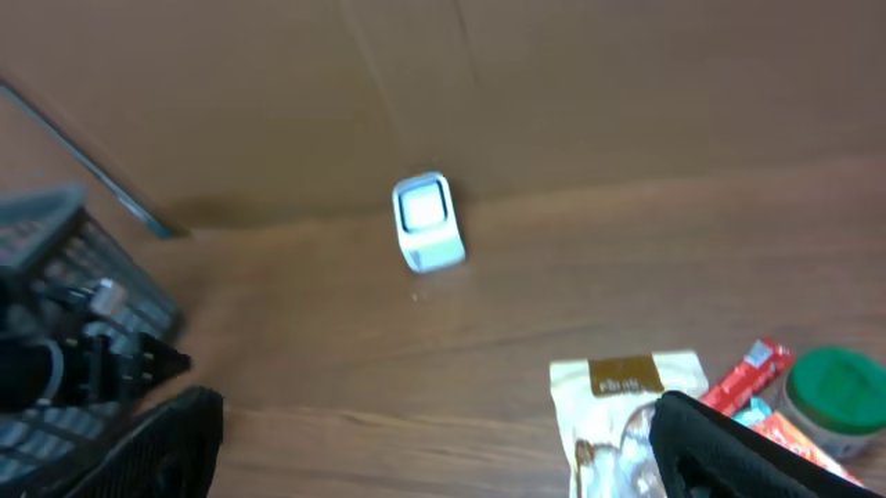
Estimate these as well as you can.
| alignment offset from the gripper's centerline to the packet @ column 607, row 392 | Right 6.7 inches, then down 10.1 inches. |
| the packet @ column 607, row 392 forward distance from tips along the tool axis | 11.3 inches. |
